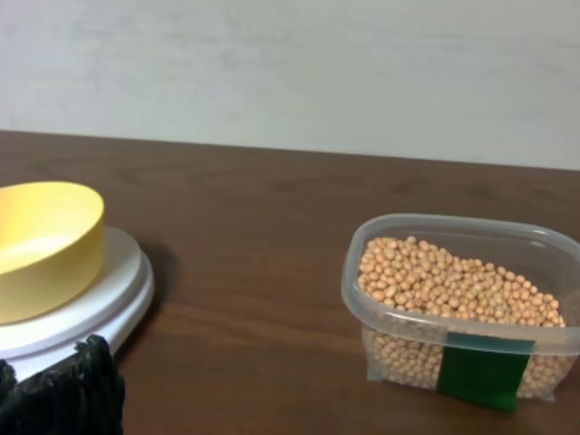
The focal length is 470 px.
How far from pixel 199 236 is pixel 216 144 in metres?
0.228

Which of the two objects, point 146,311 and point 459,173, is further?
point 459,173

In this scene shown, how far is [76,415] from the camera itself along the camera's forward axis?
0.282ft

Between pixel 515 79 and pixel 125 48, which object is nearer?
pixel 515 79

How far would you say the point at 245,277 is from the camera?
0.397 metres

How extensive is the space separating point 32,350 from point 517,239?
31.5cm

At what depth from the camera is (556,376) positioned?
25.2 centimetres

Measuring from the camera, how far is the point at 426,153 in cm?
58.6

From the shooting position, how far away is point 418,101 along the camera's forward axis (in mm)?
555

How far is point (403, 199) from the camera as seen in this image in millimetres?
499

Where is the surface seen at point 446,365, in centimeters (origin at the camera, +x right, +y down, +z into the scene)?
(8.9, 8.4, 25.7)

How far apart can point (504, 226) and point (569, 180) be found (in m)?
0.275

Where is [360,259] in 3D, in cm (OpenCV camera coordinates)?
(4.5, 2.7, 29.0)

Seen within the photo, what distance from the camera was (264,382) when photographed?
0.989 feet

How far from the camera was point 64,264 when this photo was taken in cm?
29.3

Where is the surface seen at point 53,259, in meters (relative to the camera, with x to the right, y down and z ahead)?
(-0.135, 0.025, 0.286)

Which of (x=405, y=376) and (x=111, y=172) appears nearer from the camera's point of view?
(x=405, y=376)

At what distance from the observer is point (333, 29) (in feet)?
1.756

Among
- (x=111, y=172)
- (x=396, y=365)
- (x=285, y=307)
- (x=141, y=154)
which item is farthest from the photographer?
(x=141, y=154)

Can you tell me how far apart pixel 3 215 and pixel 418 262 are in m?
0.294

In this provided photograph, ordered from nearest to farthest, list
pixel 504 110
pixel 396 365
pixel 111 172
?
pixel 396 365 → pixel 504 110 → pixel 111 172

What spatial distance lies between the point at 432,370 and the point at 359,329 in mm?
77

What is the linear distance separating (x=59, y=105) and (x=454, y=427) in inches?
25.35
